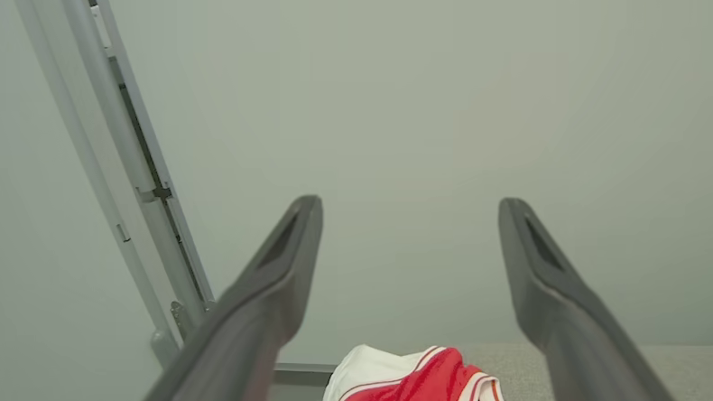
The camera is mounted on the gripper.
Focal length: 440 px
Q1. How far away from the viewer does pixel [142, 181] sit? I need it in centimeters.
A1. 88.6 cm

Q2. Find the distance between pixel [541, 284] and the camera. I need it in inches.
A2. 3.2 in

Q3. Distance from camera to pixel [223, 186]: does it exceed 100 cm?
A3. No

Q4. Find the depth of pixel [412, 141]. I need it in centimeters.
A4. 68.8 cm

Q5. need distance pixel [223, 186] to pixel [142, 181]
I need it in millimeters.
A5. 168 mm

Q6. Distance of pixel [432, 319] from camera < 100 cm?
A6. Yes

